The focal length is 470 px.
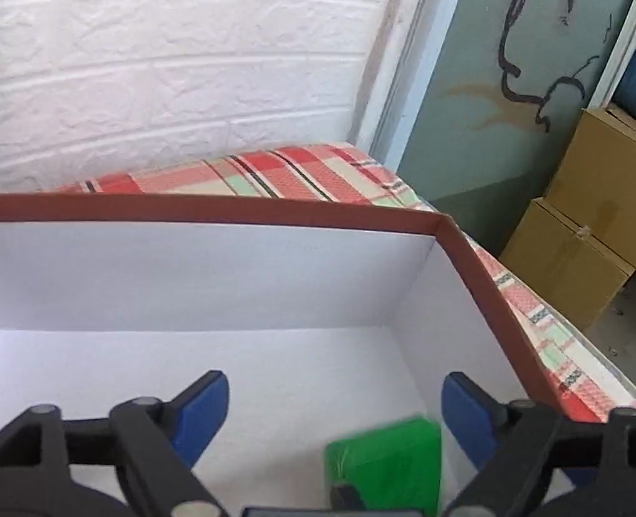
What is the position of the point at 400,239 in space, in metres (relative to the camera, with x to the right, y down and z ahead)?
(0.048, -0.012, 0.272)

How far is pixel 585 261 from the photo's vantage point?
37.98 inches

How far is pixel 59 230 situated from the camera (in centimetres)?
20.6

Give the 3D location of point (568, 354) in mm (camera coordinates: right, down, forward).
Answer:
(206, 78, 342)

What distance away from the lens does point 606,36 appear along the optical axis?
93.5 centimetres

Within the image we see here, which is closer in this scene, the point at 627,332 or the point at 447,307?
the point at 447,307

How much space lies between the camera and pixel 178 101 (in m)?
0.432

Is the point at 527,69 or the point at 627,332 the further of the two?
the point at 627,332

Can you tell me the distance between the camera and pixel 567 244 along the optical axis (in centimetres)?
98.5

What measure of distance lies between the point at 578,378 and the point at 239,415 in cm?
25.9

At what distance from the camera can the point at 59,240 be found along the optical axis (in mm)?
209

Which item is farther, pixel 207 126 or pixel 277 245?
pixel 207 126

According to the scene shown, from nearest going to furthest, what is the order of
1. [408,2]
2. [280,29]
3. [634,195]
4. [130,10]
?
[130,10], [280,29], [408,2], [634,195]

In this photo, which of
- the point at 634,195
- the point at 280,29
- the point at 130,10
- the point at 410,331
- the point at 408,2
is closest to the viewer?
the point at 410,331

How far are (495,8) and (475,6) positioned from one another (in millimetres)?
60

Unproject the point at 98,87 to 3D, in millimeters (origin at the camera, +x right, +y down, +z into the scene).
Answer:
(-197, -153, 366)

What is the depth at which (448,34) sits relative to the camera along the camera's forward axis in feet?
1.917

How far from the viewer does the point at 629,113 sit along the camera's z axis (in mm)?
1063

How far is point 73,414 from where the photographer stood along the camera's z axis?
22.2cm

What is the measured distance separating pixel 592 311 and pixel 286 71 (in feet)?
2.991

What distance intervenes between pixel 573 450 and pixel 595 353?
13.25 inches

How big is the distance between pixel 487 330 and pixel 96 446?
200 millimetres

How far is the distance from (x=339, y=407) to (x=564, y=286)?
946 mm
